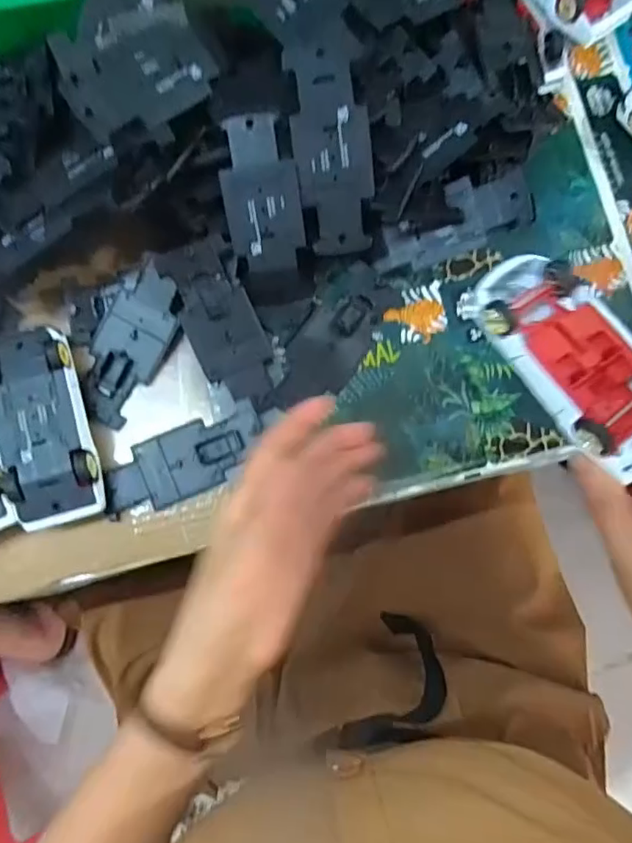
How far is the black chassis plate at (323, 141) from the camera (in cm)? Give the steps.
Opposite edges: (323, 30), (350, 254)
Actual size ≈ 14.5 cm
Size in pixels = √((350 − 323)² + (254 − 30)²) = 226 px
Focal length ≈ 550 px
Distance from the camera = focal length × actual size / size in pixels = 550 × 14.5 / 226 = 35.3 cm
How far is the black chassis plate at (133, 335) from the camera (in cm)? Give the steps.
Opposite edges: (175, 283), (90, 415)
Actual size ≈ 11.0 cm
Size in pixels = √((175 − 90)² + (415 − 283)²) = 157 px
Distance from the camera = focal length × actual size / size in pixels = 550 × 11.0 / 157 = 38.5 cm
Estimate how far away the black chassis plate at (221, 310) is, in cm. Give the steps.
Opposite edges: (182, 247), (260, 402)
Actual size ≈ 11.9 cm
Size in pixels = √((260 − 182)² + (402 − 247)²) = 174 px
Distance from the camera = focal length × actual size / size in pixels = 550 × 11.9 / 174 = 37.6 cm
